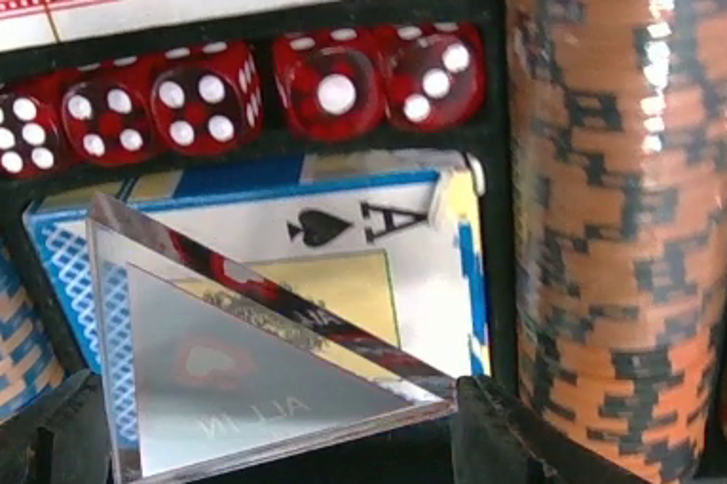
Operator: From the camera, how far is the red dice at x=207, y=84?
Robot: Roughly 14.7 cm
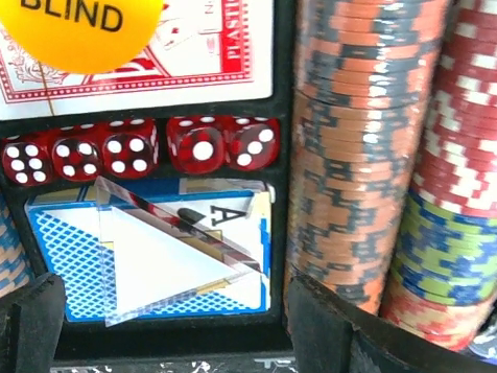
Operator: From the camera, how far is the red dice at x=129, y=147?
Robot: Roughly 15.2 cm
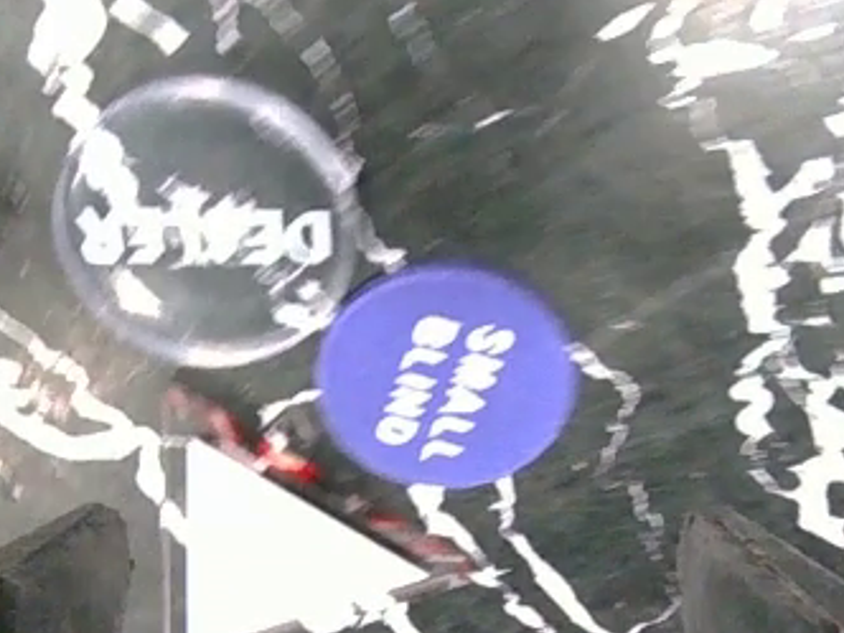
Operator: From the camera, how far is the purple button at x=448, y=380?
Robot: Roughly 20.4 cm
